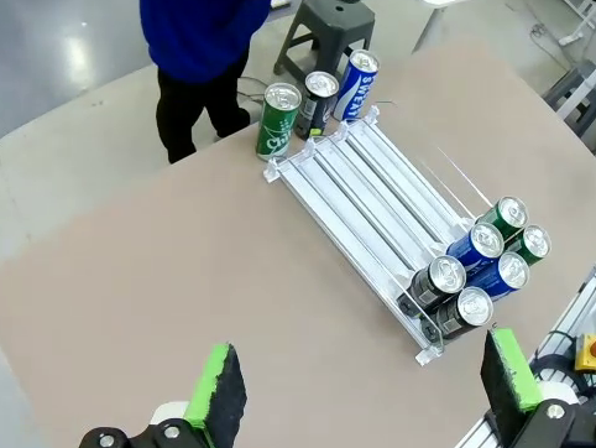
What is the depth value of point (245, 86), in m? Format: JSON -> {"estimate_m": 1.940}
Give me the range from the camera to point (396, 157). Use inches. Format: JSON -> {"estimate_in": 30.0}
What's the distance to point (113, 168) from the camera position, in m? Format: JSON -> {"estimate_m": 1.630}
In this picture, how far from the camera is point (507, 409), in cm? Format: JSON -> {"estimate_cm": 10.4}
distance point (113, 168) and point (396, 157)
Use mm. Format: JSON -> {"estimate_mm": 1244}
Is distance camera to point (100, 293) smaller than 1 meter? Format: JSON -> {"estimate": true}
